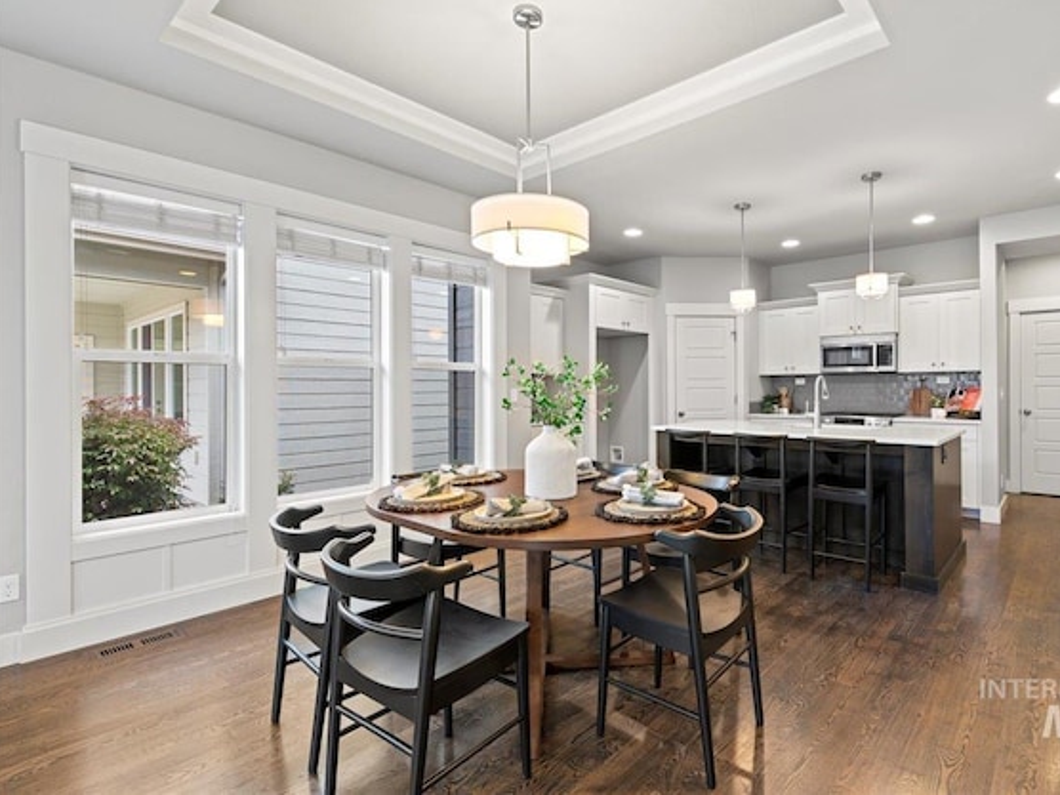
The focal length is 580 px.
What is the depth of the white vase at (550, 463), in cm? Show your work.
Edges: (550, 425), (550, 500)
True size ≈ 31.9 cm
Size in pixels = 500 - 425 = 75 px
Depth = focal length × true size / size in pixels = 580 × 31.9 / 75 = 246.7 cm
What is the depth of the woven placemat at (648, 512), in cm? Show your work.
Edges: (595, 511), (702, 513)
True size ≈ 38.6 cm
Size in pixels = √((702 - 595)² + (513 - 511)²) = 107 px
Depth = focal length × true size / size in pixels = 580 × 38.6 / 107 = 209.2 cm
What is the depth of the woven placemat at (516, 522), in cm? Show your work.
Edges: (451, 524), (567, 518)
True size ≈ 39.7 cm
Size in pixels = √((567 - 451)² + (524 - 518)²) = 116 px
Depth = focal length × true size / size in pixels = 580 × 39.7 / 116 = 198.5 cm
